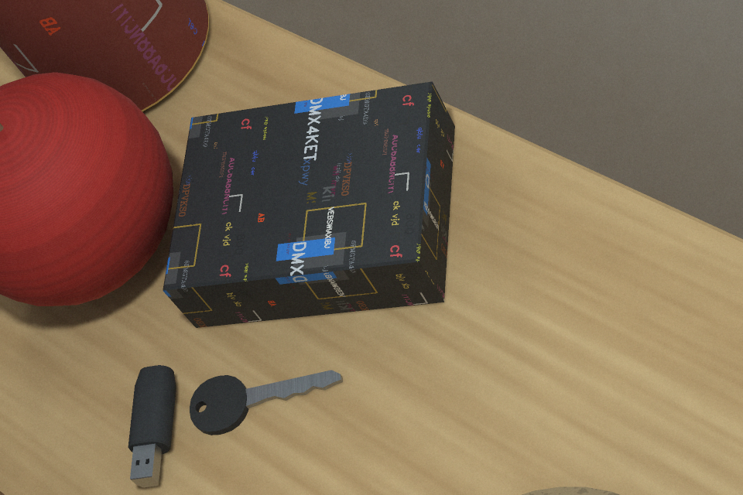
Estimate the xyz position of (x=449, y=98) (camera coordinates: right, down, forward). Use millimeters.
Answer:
(48, -93, 1006)

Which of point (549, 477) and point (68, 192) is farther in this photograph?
point (68, 192)

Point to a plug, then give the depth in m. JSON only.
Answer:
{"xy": [151, 423], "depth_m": 0.532}

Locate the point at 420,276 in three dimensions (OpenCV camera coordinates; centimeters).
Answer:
(1.6, 0.9, 51.6)

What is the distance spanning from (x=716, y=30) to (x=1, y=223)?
0.351 m

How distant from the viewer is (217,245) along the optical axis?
1.767 ft

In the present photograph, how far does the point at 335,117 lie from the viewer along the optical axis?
21.66 inches

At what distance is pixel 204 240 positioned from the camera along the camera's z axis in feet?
1.777

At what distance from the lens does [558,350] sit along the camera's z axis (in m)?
0.507

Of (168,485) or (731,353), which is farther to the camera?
(168,485)

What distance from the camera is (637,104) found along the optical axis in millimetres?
840

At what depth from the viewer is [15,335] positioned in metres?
0.585

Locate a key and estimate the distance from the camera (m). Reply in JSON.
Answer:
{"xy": [238, 399], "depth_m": 0.534}

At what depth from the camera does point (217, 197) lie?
55.0 centimetres

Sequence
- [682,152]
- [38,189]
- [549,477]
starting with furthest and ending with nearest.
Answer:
[682,152], [38,189], [549,477]

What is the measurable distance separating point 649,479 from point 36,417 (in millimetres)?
217

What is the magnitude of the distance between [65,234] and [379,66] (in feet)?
1.749

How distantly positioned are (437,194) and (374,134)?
0.029 m

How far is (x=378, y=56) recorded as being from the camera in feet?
3.366
